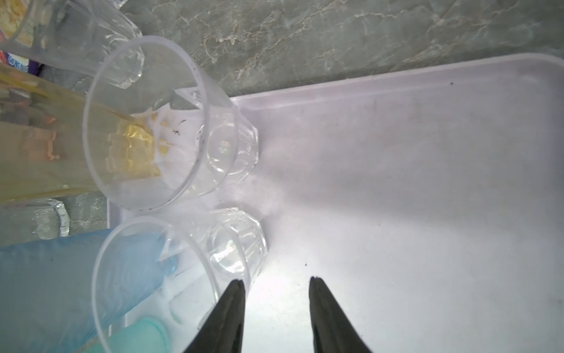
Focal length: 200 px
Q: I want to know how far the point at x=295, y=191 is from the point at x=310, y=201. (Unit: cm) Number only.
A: 1.5
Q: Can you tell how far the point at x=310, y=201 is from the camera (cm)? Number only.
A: 16.5
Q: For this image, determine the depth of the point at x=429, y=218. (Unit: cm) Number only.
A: 14.1
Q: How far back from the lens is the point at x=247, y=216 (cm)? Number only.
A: 18.0
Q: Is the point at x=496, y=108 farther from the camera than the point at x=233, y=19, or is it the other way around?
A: point at x=233, y=19
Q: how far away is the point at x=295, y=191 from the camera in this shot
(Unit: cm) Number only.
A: 16.9
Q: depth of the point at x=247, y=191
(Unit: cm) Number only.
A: 18.1
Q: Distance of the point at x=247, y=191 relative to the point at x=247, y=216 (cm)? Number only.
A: 2.2
